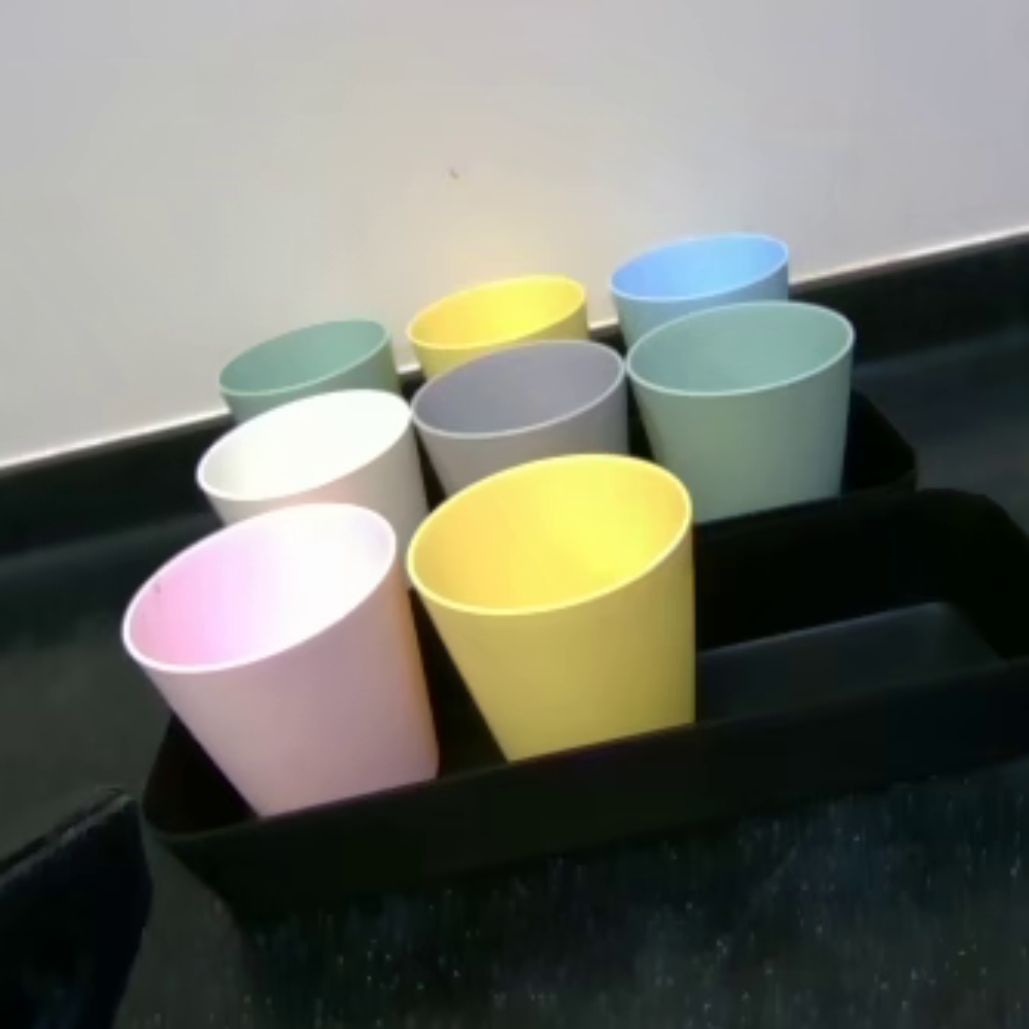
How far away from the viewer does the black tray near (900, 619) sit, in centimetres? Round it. It's roughly 34 centimetres from the lens.
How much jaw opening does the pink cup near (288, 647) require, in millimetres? Something like 67 millimetres.
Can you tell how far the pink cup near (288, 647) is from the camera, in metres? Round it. Its depth is about 0.24 metres.
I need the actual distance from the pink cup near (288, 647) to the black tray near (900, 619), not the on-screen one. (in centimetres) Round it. Around 21 centimetres, point to point.
